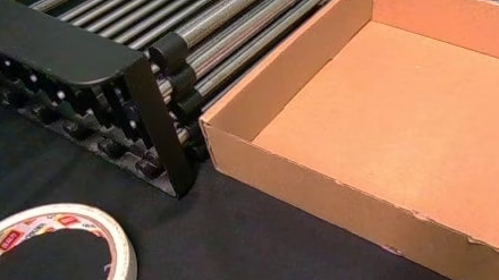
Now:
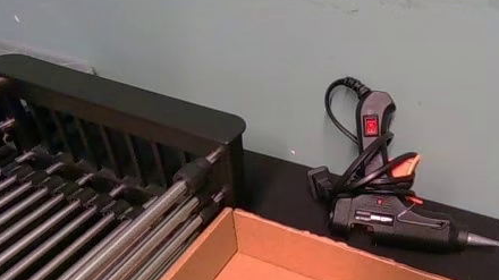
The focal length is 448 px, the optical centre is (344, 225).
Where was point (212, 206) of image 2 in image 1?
out of view
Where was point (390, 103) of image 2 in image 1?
out of view
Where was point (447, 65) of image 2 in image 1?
out of view
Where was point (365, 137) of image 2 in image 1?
out of view
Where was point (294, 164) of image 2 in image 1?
out of view
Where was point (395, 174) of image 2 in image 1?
out of view
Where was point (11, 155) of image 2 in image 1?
out of view
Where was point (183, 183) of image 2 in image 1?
out of view
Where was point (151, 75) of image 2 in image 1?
out of view
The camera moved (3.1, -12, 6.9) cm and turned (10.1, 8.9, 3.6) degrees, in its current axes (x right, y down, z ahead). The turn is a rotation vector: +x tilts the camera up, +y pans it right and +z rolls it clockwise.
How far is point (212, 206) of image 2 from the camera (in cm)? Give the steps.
In image 1: out of view, so can't triangulate
Depth: about 28.6 cm
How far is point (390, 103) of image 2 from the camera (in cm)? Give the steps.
In image 1: out of view, so can't triangulate
Depth: about 31.6 cm
